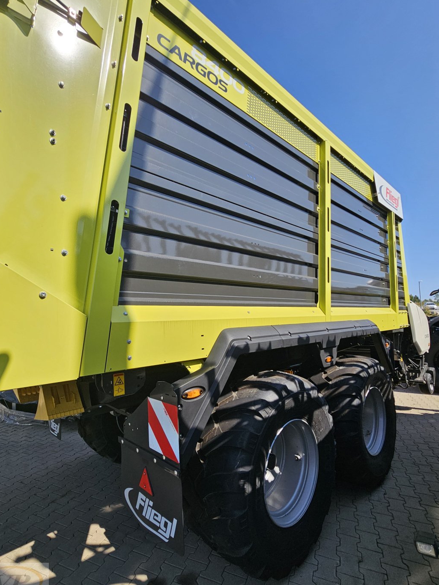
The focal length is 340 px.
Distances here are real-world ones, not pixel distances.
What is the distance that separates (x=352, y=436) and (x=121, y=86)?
8.56 ft

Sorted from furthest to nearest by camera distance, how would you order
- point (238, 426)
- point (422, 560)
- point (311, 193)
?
point (311, 193)
point (422, 560)
point (238, 426)

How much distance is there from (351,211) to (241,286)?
1990 millimetres

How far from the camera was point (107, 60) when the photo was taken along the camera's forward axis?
1.37 metres

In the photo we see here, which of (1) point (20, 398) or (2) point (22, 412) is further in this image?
(2) point (22, 412)

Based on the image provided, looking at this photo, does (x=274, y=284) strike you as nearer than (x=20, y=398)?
No

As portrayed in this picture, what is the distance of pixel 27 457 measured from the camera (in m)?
3.44

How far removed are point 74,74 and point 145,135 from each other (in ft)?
1.16

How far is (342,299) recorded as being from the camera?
3205mm

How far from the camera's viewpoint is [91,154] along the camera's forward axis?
1313mm

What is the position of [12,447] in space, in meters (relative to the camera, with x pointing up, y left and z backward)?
(-1.75, 2.33, -3.70)

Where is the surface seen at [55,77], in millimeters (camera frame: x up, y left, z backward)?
(767, 588, -1229)

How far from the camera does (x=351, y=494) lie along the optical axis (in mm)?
2845

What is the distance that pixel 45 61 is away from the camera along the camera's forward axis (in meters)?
1.20

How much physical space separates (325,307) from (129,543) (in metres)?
2.19

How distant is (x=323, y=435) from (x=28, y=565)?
1961 millimetres

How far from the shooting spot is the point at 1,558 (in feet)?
6.58

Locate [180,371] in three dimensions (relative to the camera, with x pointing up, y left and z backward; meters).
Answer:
(-0.43, 0.21, -1.83)

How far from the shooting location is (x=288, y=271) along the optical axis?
2.47 metres

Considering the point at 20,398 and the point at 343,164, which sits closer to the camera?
the point at 20,398

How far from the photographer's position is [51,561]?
6.54ft

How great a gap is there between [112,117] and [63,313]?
31.9 inches

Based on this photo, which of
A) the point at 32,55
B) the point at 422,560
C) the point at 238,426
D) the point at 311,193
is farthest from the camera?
the point at 311,193
